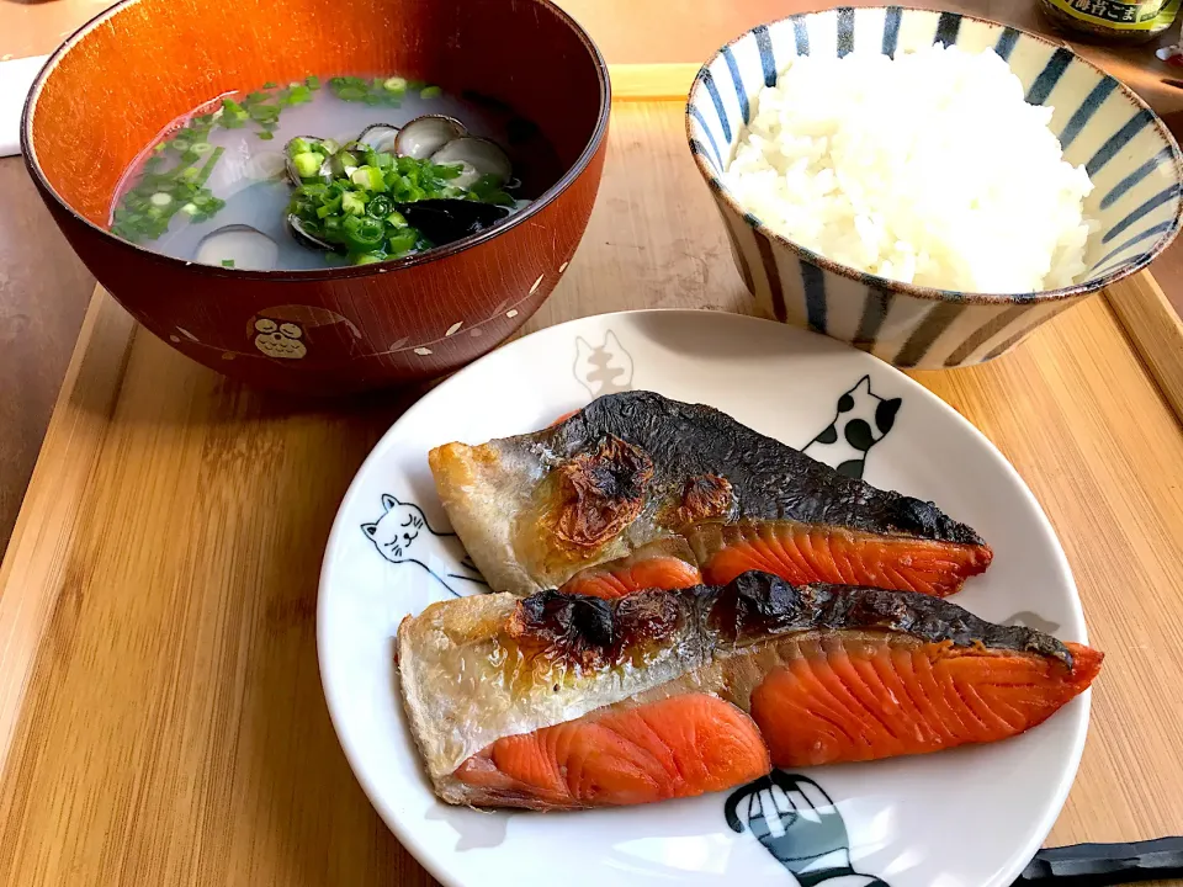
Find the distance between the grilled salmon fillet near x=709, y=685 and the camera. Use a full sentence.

From where the picture was taken, the grilled salmon fillet near x=709, y=685 is about 259 mm away.

